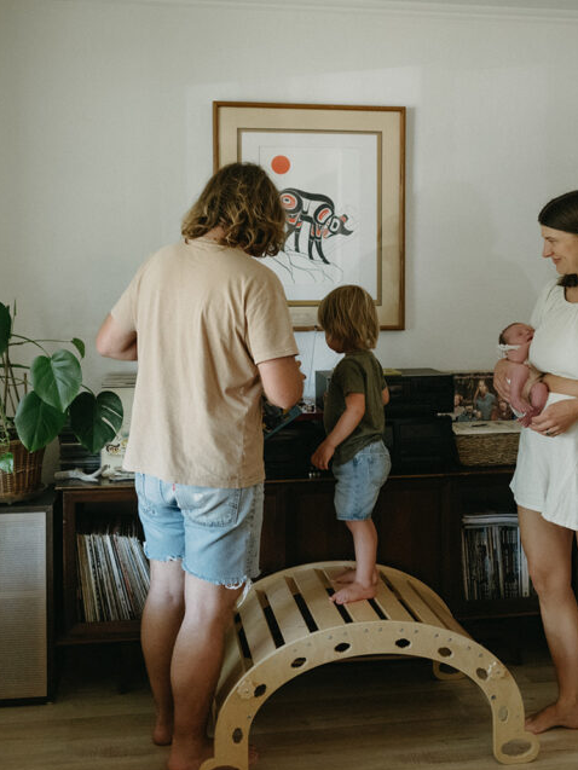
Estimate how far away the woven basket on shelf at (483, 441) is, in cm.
368.0
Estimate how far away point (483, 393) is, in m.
3.988
